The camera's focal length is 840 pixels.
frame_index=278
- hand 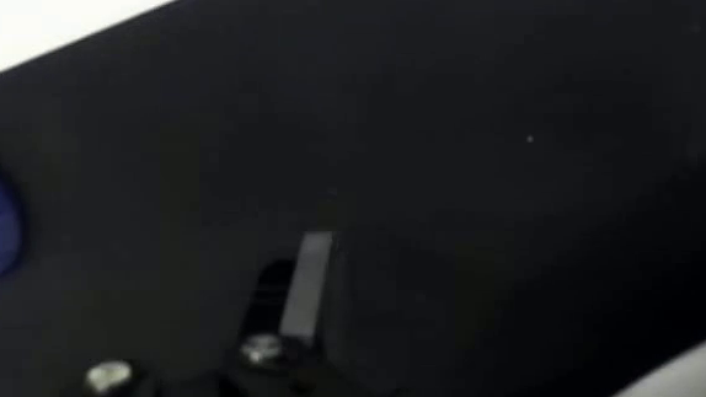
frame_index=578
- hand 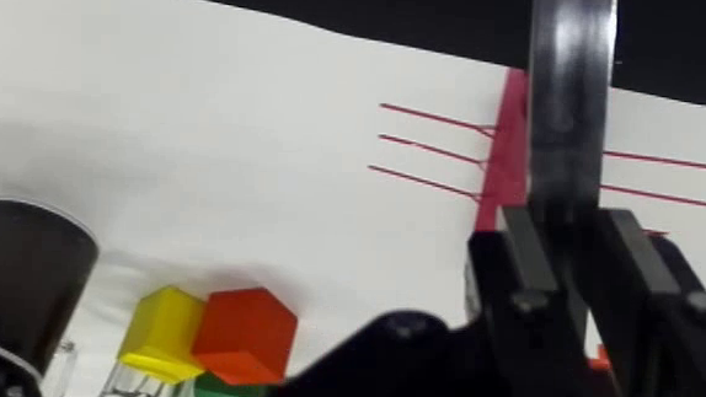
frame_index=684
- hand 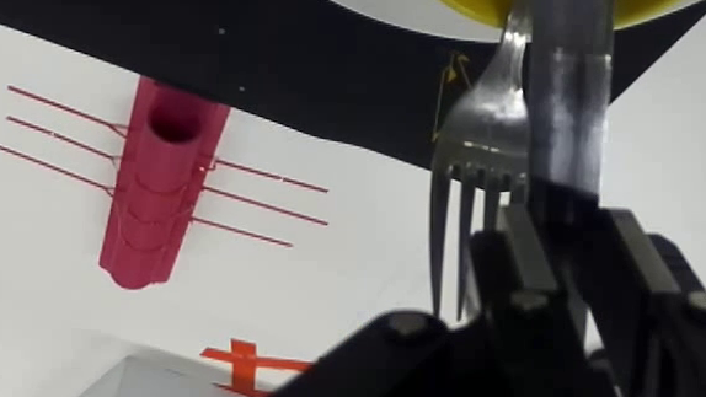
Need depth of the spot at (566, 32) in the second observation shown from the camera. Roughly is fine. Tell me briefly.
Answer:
Around 6 inches.
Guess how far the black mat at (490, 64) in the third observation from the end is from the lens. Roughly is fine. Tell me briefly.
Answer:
Roughly 6 inches.
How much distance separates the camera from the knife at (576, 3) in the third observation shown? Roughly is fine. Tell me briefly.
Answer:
It's 6 inches away.
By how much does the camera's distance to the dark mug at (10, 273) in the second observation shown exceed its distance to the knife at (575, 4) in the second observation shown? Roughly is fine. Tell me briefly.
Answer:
Looks like 15 inches.
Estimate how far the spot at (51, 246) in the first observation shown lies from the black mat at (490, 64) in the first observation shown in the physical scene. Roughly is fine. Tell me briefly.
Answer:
Somewhere around 4 inches.
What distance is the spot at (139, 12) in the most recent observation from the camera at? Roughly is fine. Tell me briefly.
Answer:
I'd say 14 inches.
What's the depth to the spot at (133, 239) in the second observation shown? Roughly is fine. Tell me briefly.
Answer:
Close to 23 inches.
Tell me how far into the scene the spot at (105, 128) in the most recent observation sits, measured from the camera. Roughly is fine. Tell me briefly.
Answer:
Its depth is about 17 inches.
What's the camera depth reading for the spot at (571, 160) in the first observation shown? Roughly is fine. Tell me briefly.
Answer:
It's about 7 inches away.
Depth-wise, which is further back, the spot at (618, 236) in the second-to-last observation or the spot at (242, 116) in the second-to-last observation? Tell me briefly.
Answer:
The spot at (242, 116) in the second-to-last observation is further away.
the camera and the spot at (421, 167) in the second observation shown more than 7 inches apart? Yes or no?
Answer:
yes
